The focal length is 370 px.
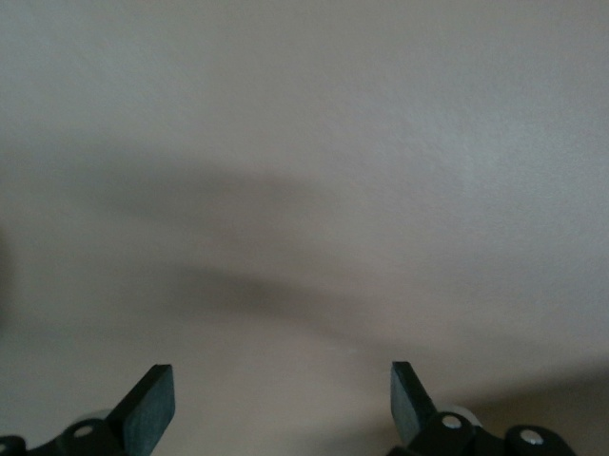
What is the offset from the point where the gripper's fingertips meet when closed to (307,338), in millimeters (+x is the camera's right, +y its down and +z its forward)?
(11, 14, 100)

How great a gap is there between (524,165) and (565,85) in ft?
0.177

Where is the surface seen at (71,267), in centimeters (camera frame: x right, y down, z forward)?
(-16.5, 2.5, 25.6)

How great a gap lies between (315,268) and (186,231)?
0.300ft

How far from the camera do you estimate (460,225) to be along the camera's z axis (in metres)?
0.247

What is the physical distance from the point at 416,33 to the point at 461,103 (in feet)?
0.167

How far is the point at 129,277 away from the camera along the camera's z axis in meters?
0.257

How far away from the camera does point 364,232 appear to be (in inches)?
9.80

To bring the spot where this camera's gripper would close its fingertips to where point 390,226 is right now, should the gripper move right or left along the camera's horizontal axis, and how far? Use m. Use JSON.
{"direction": "right", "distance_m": 0.066}

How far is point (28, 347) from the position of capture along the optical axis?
0.880ft

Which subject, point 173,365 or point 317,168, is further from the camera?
point 173,365

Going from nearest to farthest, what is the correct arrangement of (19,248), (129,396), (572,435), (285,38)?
1. (129,396)
2. (285,38)
3. (19,248)
4. (572,435)

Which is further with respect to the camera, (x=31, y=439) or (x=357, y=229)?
(x=31, y=439)

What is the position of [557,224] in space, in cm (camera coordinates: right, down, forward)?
(16.8, -0.5, 24.6)

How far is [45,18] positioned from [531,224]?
13.27 inches

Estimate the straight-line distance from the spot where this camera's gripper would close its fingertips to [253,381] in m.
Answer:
0.121

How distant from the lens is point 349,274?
10.02 inches

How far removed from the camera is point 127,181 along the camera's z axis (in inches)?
9.61

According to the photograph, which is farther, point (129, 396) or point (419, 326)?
point (419, 326)

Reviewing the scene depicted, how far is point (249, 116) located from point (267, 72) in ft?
0.095

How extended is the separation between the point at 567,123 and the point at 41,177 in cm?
34.6

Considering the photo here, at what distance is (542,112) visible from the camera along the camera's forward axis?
0.232 meters

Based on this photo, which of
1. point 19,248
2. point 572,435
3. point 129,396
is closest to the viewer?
point 129,396

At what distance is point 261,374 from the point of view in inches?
10.63

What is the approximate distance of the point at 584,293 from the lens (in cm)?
25.5

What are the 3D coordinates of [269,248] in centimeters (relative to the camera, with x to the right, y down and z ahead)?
(-2.6, 1.1, 25.2)

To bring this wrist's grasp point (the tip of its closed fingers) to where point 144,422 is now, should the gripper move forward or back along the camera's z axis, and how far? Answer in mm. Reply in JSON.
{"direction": "back", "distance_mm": 41}
